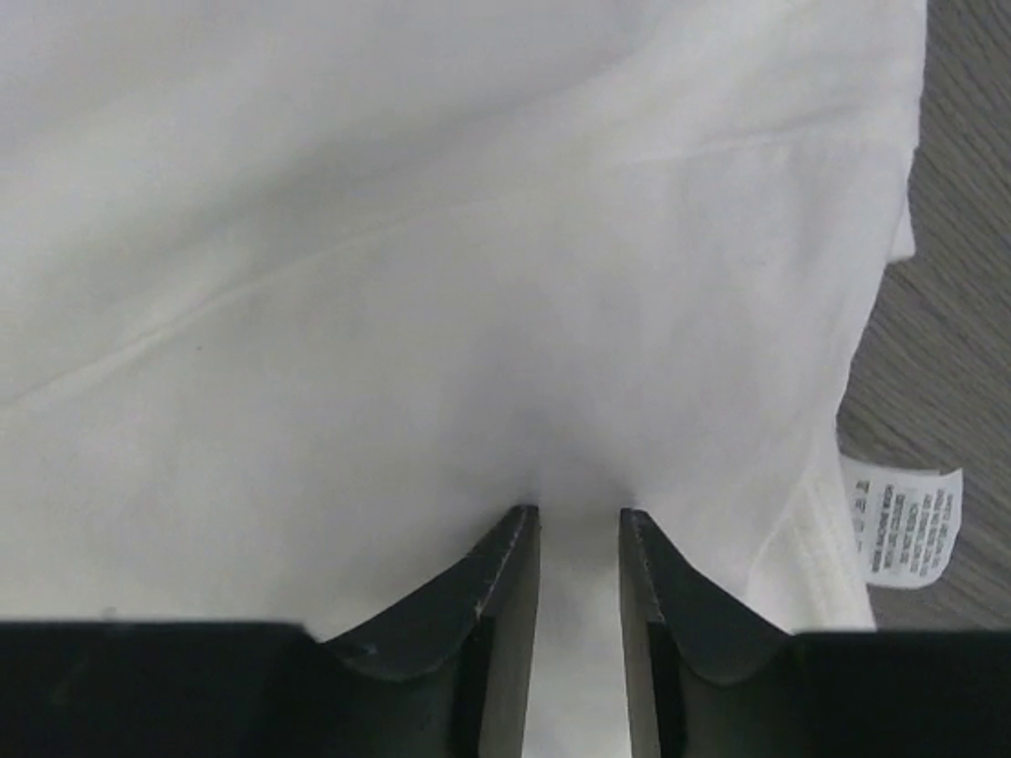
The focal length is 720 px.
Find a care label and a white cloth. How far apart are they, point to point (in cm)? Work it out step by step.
Care label: pixel (906, 512), depth ≈ 21.0 cm
White cloth: pixel (371, 274), depth ≈ 13.1 cm
Offset across the image ≈ 14.3 cm
Depth offset = 21.0 - 13.1 = 7.9 cm
Straight-line distance = √(offset across the image² + depth offset²) = √(14.3² + 7.9²) = 16.3 cm
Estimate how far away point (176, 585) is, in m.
0.128
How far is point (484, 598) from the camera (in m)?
0.094
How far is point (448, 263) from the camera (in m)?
0.136
